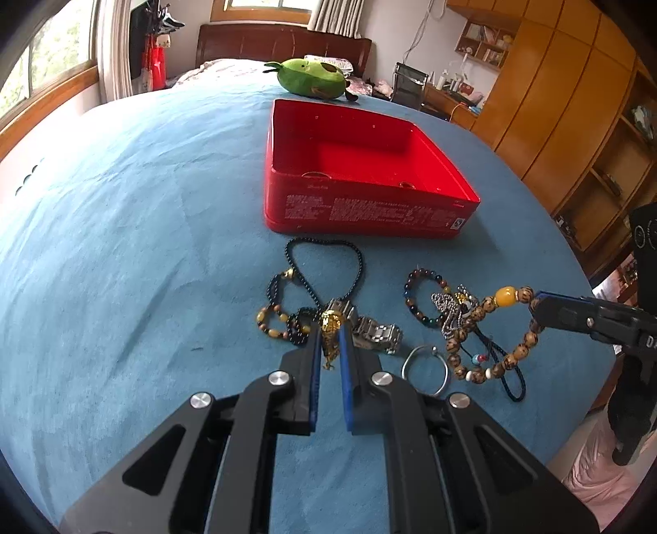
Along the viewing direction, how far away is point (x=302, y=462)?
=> Approximately 137 mm.
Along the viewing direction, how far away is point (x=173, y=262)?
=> Approximately 199 mm.
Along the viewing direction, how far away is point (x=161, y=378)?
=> Approximately 144 mm.
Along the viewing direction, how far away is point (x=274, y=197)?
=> Approximately 218 mm.
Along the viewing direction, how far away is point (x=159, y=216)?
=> Approximately 223 mm.
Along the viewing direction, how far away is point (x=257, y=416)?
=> Approximately 61 mm.
